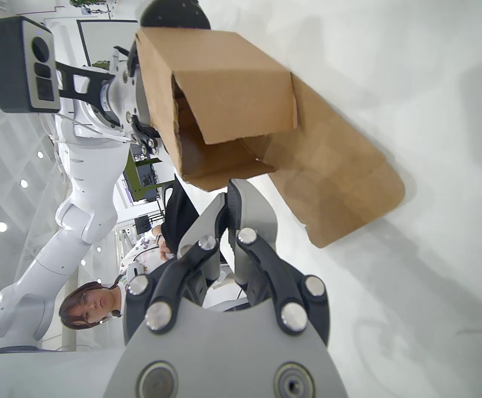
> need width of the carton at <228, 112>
About 9.4 cm
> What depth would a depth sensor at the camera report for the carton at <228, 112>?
About 10.1 cm
